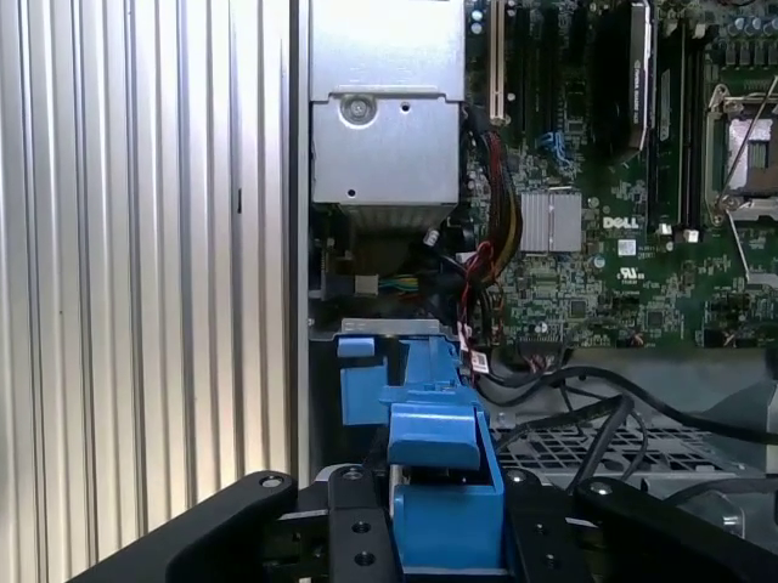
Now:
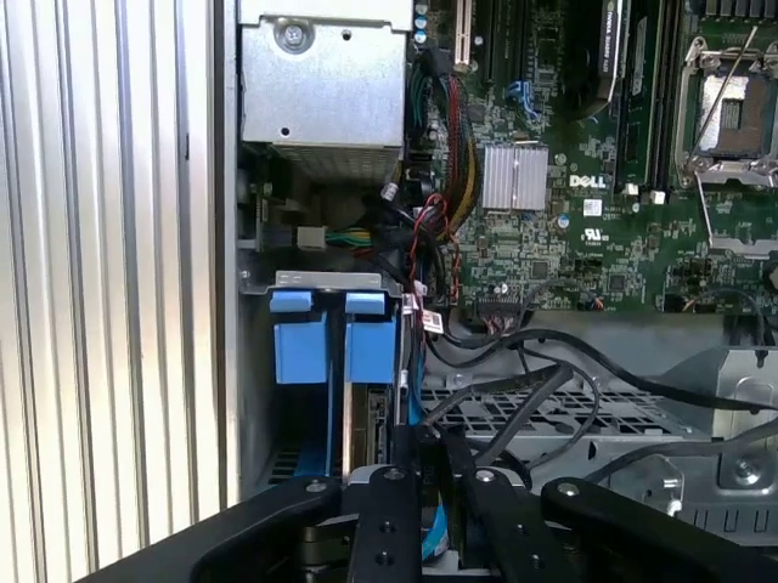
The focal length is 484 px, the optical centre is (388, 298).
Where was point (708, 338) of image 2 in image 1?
[750, 372]
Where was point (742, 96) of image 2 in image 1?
[767, 137]
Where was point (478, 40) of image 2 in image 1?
[510, 96]
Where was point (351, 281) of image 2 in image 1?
[411, 326]
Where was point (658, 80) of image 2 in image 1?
[684, 126]
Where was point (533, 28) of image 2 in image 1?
[561, 83]
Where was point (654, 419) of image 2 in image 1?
[703, 456]
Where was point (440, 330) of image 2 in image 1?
[486, 370]
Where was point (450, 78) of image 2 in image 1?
[490, 134]
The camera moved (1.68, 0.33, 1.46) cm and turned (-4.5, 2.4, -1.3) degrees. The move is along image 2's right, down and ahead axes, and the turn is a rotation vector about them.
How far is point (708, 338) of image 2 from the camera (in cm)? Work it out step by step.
Same point in image 1: (750, 372)
Lens distortion: small
With the camera's turn undone = (750, 372) rotated by (4.5, -2.4, 1.3) degrees = (715, 340)
Disparity in x = 715 - 708 = 7 px, too small to triangulate
Depth ≈ 37.1 cm
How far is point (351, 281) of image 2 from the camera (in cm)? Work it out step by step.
Same point in image 1: (411, 326)
Lens distortion: small
With the camera's turn undone = (411, 326) rotated by (4.5, -2.4, 1.3) degrees = (390, 288)
Disparity in x = 390 - 351 = 39 px
Pixels from centre = 390 - 388 = 2 px
Depth = (focal length × move right - pixels from centre × move ahead) / disparity = (484 × 1.68 - 2 × 1.46) / 39 = (813.12 - 2.92) / 39 = 810.2 / 39 = 20.8 cm
